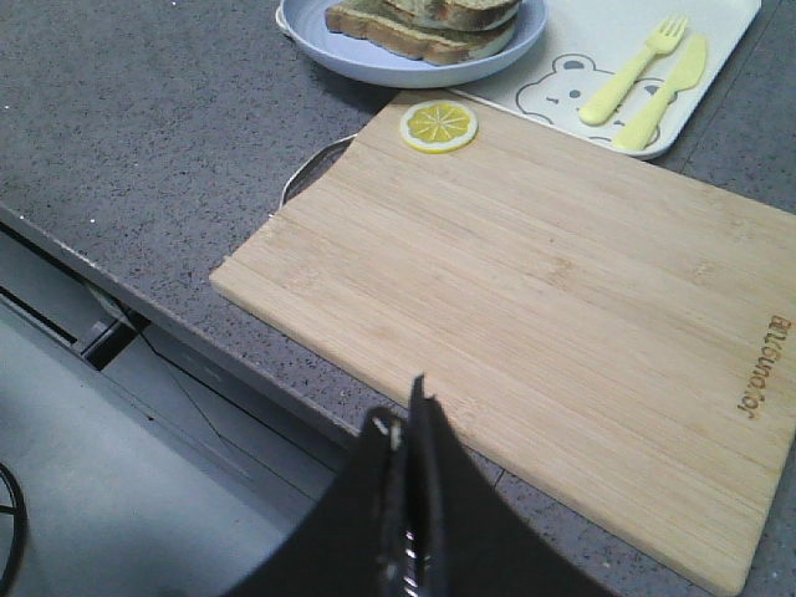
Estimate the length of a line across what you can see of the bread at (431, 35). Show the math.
True span ≈ 15.5 cm
Edge pixels: (326, 21), (505, 45)
Apparent span = sqrt((505 - 326)^2 + (45 - 21)^2) = 181 px
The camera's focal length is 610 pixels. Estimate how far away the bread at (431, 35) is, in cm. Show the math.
Depth = focal length * true span / apparent span = 610 * 15.5 / 181 = 52.2 cm
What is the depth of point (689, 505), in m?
0.291
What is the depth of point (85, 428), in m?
1.273
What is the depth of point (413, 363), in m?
0.346
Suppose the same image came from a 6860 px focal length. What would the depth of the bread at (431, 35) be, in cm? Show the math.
Depth = focal length * true span / apparent span = 6860 * 15.5 / 181 = 587.5 cm
